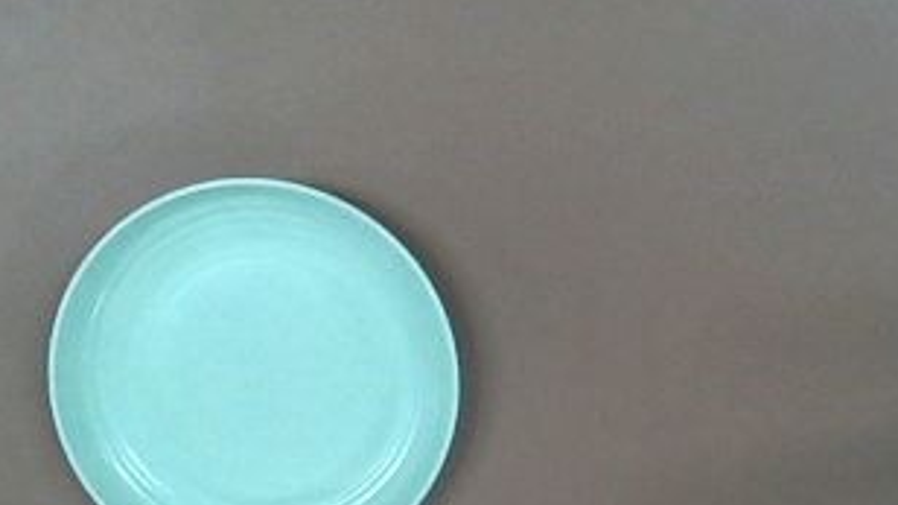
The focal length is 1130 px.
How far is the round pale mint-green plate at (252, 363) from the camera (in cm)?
54.8
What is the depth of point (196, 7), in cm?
53.3
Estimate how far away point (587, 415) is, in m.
0.572
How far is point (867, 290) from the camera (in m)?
0.558
